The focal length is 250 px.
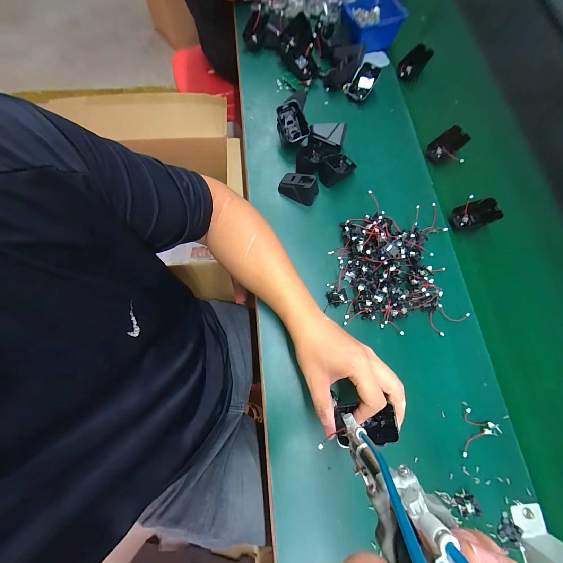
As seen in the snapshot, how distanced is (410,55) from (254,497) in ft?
3.097

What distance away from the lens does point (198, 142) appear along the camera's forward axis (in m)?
0.652

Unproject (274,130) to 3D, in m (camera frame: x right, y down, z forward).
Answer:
(-0.015, -0.300, 0.485)

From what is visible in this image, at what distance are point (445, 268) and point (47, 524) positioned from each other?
547mm

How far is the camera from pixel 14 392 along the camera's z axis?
0.180 metres

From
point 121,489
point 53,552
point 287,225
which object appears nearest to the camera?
point 53,552

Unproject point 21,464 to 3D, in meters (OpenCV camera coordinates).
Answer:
(-0.192, 0.135, 0.181)

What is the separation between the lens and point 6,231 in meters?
0.176

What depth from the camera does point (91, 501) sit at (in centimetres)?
22.1

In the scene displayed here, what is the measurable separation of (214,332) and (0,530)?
33.5cm

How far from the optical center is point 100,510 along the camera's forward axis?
22.7 centimetres

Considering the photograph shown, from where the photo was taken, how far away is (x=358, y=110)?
20.00 inches

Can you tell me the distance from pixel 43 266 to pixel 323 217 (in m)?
0.375

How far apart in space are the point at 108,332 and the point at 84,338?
1.10 inches

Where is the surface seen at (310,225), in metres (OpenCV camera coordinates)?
(0.052, -0.099, 0.437)

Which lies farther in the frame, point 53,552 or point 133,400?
point 133,400

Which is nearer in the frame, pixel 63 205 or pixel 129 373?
pixel 63 205

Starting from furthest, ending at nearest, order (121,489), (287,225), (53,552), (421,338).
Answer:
(287,225)
(421,338)
(121,489)
(53,552)

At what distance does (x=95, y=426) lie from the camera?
240 millimetres

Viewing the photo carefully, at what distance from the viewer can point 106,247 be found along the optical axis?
0.817 feet

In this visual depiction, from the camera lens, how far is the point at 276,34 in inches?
19.77

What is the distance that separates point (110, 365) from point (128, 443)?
8.6 centimetres
